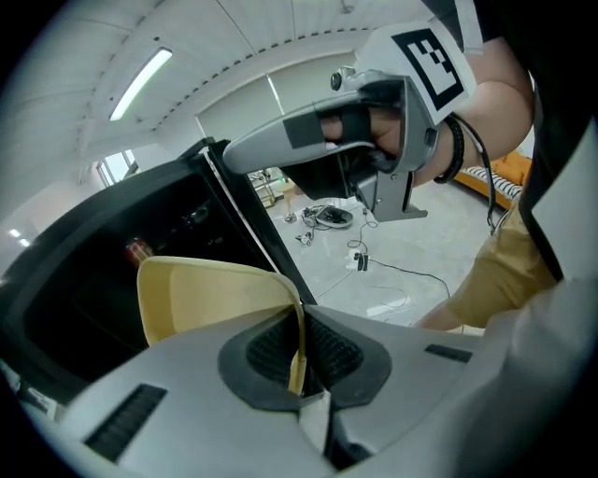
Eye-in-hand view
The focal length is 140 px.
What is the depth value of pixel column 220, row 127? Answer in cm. 248.2 cm.
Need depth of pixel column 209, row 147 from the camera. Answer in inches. 8.4 in.
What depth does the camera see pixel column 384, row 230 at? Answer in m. 1.422 m.
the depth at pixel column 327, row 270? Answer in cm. 128.5 cm.
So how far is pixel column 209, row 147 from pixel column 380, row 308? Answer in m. 1.197 m.
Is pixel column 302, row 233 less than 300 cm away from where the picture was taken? Yes.
